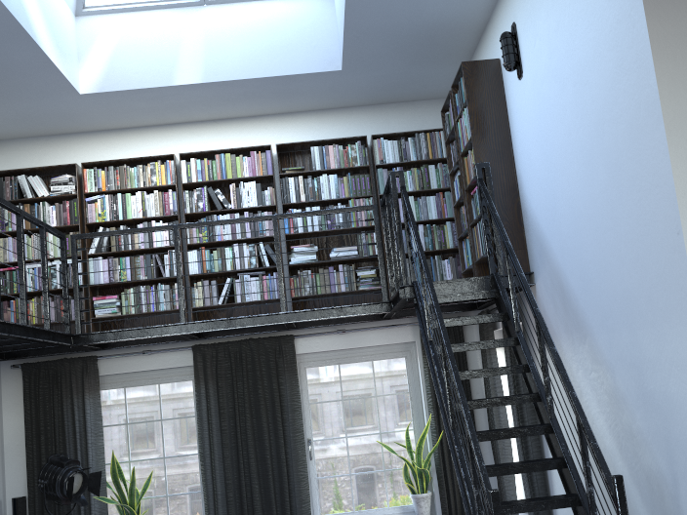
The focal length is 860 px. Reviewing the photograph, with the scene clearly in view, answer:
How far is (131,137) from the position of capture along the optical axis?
833 centimetres

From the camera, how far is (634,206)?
407cm

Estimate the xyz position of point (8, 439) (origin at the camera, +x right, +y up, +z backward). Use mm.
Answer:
(-3031, -1644, -7897)

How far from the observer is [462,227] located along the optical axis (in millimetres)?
7414

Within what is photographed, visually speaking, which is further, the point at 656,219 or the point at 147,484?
the point at 147,484

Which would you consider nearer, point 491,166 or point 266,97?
point 491,166

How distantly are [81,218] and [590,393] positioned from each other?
4963 millimetres

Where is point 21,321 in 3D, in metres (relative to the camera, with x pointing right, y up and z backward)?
(-2.23, -0.44, -6.04)

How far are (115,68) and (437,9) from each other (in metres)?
2.83

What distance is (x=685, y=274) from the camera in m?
3.60

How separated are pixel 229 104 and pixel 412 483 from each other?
3.86m

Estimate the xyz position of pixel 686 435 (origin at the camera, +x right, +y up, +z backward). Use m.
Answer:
(1.49, -0.78, -3.77)

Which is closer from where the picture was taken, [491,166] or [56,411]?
[491,166]

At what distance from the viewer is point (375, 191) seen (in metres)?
8.30

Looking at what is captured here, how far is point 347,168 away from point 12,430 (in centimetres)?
388

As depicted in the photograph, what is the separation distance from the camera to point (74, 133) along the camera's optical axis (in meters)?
8.32

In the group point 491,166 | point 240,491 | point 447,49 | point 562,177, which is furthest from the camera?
point 240,491

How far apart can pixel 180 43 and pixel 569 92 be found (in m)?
3.78

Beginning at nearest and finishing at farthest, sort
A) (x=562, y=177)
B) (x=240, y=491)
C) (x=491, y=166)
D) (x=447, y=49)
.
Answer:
(x=562, y=177), (x=491, y=166), (x=447, y=49), (x=240, y=491)

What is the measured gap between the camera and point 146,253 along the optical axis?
26.5 ft

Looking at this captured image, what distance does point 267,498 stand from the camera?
7758mm

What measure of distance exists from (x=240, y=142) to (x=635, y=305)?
498 cm

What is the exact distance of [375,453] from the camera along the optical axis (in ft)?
26.5
